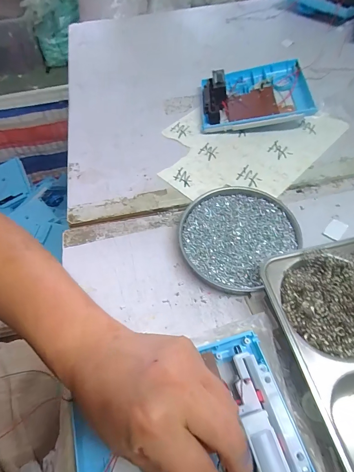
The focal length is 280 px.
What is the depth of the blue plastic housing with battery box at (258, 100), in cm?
46.2
